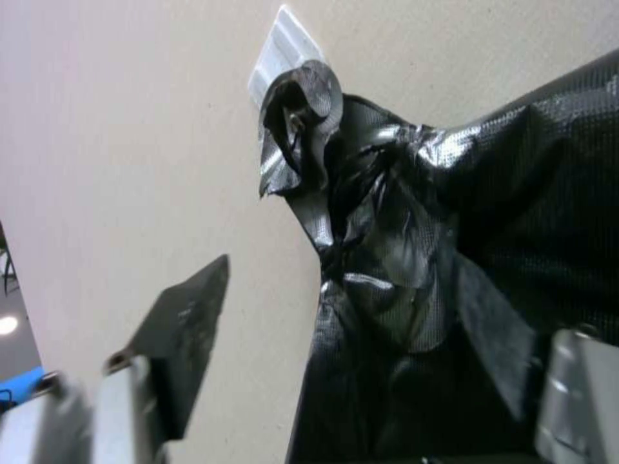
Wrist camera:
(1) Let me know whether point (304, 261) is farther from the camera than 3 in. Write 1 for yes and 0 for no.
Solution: 1
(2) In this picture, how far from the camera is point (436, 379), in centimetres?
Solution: Close to 10.6 cm.
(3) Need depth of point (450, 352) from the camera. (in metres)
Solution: Point (450, 352) sits about 0.103 m away.
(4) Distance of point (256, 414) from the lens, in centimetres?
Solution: I'd say 21.8 cm.
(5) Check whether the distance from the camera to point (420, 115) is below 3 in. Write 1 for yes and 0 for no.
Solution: 0
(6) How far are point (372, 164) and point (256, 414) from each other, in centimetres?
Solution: Just about 16.9 cm.
